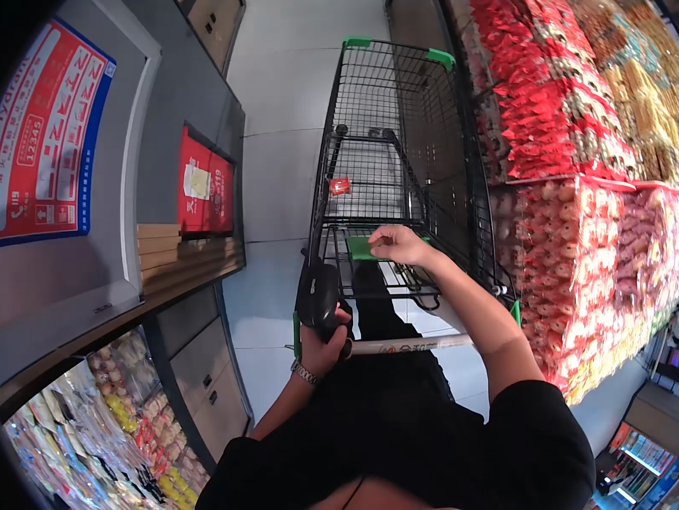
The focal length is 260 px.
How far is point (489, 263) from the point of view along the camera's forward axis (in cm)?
64.2

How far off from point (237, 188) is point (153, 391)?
0.965 m

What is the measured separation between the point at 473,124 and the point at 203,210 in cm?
96.4

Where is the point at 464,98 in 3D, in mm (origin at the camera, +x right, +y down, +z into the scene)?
(372, -493, 637)

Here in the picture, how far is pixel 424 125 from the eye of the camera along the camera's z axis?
2.805 ft

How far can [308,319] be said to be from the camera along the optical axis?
0.372m

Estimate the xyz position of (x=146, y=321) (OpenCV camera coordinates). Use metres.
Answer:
(-0.662, 0.214, 0.685)

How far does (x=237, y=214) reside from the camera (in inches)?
48.37

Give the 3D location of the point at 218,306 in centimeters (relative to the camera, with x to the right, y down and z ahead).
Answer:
(-63.8, 26.1, 124.8)

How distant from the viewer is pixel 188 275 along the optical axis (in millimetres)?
681

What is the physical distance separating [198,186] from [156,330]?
517 mm

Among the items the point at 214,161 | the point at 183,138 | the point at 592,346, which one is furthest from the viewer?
the point at 214,161

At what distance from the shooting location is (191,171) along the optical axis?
74.8 cm

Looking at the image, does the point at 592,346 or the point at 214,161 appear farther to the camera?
the point at 214,161

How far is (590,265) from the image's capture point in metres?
0.324

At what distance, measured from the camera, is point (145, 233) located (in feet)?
1.572

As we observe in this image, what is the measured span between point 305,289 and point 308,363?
0.128 m

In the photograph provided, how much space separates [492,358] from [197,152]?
3.351ft

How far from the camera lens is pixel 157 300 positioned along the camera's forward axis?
51.4cm

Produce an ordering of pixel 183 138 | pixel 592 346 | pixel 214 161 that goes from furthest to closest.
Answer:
pixel 214 161
pixel 183 138
pixel 592 346

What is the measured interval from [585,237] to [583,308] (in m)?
0.139
